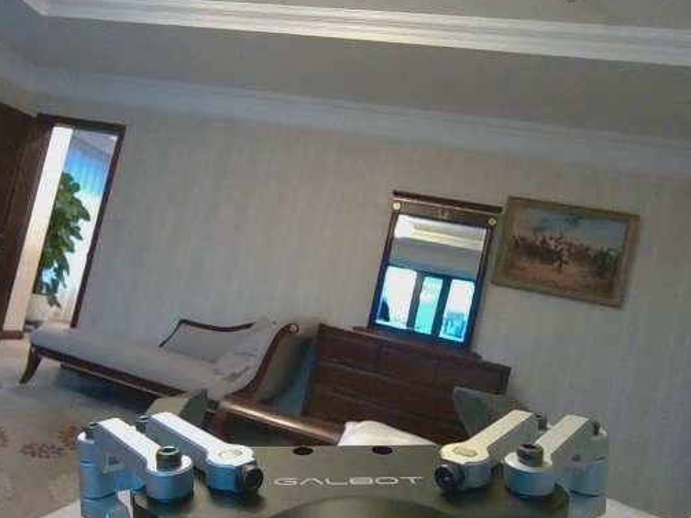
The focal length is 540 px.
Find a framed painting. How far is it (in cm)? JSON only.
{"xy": [566, 251], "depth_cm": 346.6}
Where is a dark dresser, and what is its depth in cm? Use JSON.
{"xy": [396, 381], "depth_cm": 318.8}
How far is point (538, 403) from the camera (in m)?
3.378
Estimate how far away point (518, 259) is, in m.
3.537
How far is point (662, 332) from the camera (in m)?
3.280
